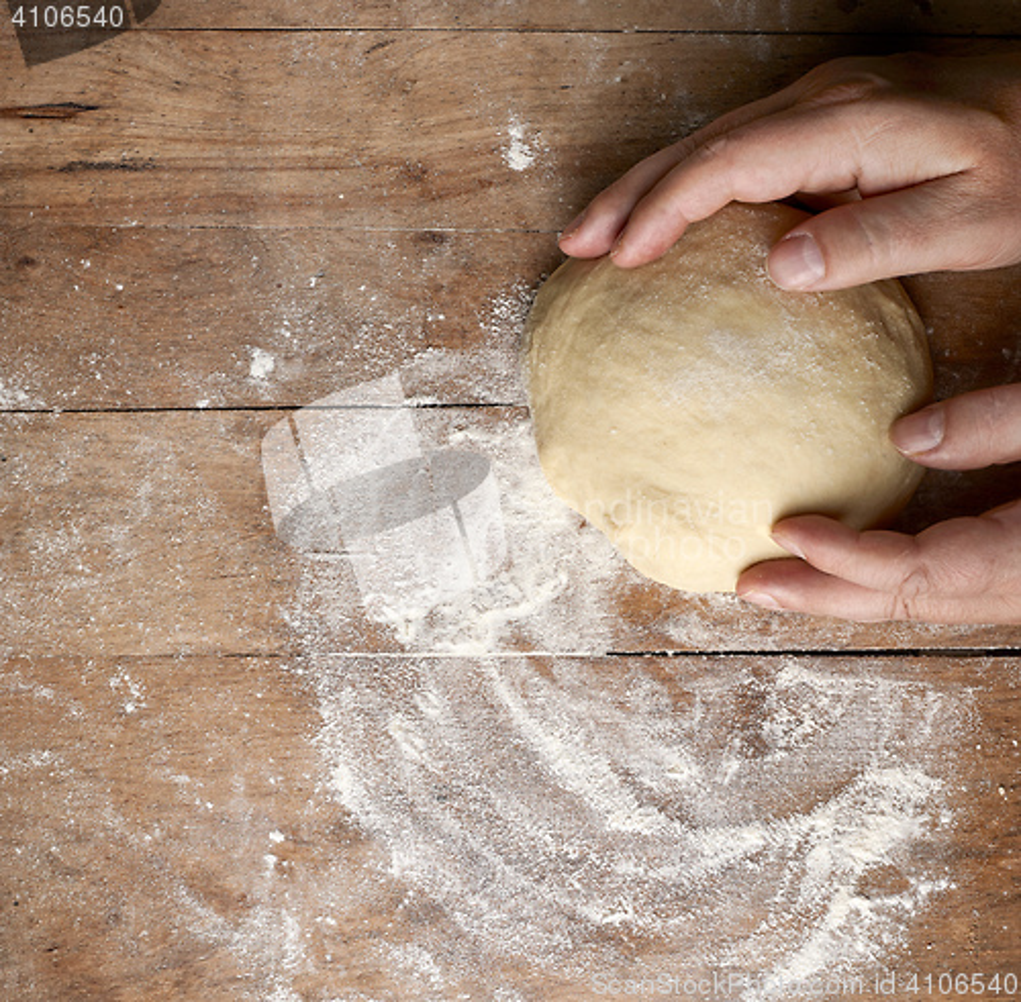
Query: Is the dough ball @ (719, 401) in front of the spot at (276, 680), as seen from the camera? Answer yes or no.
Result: yes
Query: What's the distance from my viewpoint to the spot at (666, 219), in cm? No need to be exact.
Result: roughly 39 centimeters
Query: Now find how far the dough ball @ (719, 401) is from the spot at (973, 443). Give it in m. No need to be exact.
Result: roughly 0.10 meters
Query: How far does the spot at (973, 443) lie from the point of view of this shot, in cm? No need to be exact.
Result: roughly 39 centimeters
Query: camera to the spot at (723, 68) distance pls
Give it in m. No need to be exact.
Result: roughly 0.45 meters
